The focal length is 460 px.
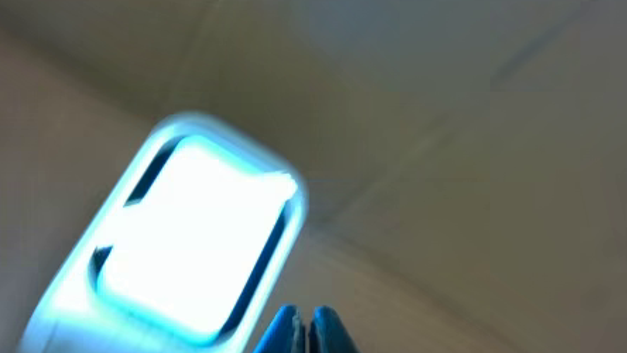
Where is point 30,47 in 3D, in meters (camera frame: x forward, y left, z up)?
(0.302, 0.192, 0.087)

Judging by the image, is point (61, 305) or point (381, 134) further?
point (381, 134)

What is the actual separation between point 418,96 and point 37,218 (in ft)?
0.742

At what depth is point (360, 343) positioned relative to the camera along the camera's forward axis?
318 mm

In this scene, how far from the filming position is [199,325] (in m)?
0.207

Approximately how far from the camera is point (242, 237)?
0.224 metres

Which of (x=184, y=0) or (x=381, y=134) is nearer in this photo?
(x=184, y=0)

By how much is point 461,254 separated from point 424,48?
17.9 cm

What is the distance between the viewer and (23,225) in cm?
24.7

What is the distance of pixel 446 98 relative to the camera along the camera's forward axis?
0.847 ft

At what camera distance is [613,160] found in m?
0.255

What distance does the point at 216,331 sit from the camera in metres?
0.210

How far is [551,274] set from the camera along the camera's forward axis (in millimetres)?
339

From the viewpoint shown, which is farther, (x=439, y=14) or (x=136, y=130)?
(x=136, y=130)

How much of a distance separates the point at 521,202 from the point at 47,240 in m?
0.286

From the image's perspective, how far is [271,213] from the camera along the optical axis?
0.765ft

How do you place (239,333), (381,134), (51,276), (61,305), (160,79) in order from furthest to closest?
(160,79), (381,134), (51,276), (239,333), (61,305)

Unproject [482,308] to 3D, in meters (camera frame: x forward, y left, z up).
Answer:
(0.388, -0.141, -0.110)

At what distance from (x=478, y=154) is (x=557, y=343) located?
223mm

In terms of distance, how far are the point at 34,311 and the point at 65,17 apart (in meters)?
0.189

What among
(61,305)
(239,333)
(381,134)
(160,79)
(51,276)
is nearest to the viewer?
(61,305)

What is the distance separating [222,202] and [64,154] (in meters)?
0.124

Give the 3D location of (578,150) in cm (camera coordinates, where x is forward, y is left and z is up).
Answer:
(25.7, -14.8, 1.5)
